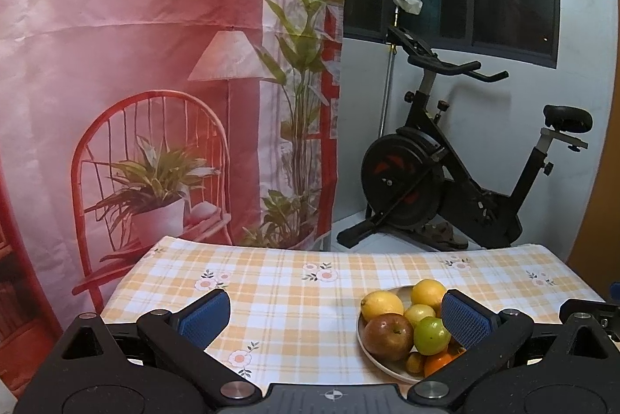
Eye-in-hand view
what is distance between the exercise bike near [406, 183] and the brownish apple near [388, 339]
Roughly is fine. 1.21 meters
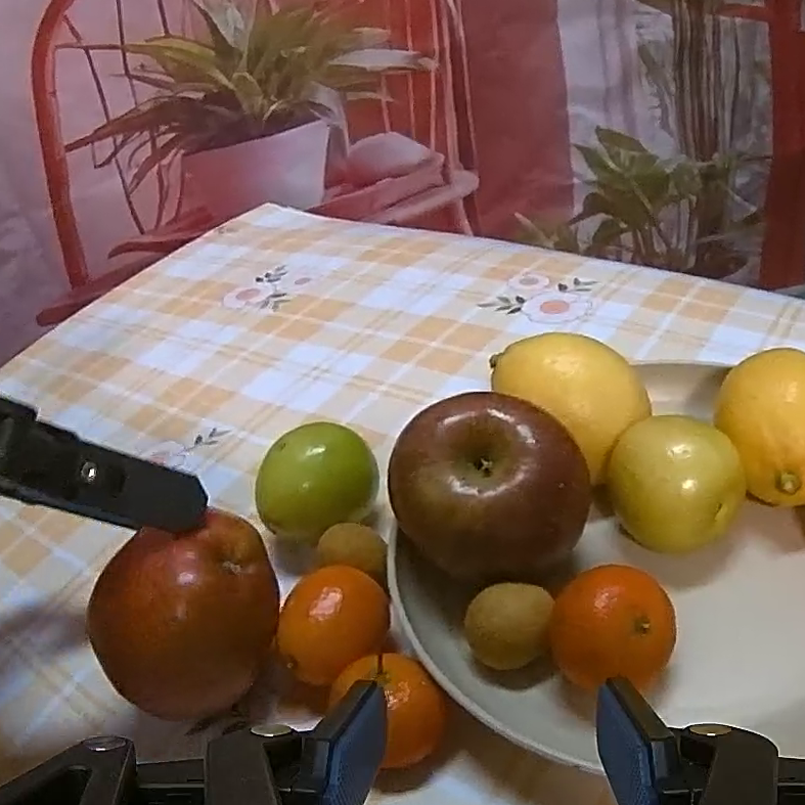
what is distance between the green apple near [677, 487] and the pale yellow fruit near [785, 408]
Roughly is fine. 0.05 meters
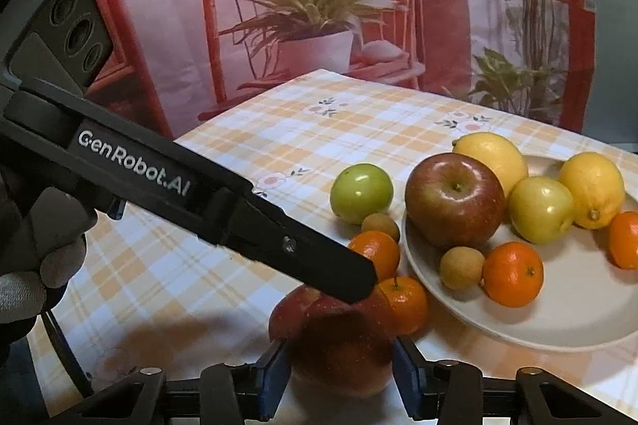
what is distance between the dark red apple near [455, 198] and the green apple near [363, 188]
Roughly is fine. 0.08 meters
